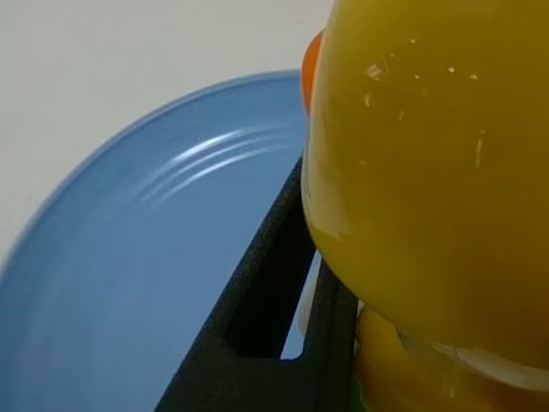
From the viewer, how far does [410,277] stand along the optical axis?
7.8 centimetres

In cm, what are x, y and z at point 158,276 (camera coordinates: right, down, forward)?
(-4.1, 2.6, 30.2)

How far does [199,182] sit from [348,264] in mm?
232

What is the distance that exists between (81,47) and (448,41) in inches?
12.73

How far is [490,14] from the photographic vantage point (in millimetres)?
70

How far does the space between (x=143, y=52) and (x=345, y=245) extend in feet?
0.97

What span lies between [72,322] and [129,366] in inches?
1.03

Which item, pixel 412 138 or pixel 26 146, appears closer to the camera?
pixel 412 138

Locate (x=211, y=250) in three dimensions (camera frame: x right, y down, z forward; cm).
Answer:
(-2.2, 1.6, 30.0)

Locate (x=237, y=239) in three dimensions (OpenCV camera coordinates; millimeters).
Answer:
(-12, 12, 298)

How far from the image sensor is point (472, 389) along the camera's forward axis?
0.10 meters

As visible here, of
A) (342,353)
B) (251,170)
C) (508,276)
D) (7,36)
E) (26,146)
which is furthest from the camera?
(7,36)

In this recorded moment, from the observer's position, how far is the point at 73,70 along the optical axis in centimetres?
36.8

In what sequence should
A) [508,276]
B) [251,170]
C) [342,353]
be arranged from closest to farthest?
[508,276] → [342,353] → [251,170]

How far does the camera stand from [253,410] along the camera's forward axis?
0.272 ft

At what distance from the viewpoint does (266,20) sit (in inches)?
13.71

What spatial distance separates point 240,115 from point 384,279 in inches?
9.05

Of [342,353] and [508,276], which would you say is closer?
[508,276]

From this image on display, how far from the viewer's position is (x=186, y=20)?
362mm

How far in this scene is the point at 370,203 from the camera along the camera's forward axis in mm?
79

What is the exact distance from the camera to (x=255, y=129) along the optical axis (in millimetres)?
306

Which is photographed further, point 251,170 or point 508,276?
point 251,170
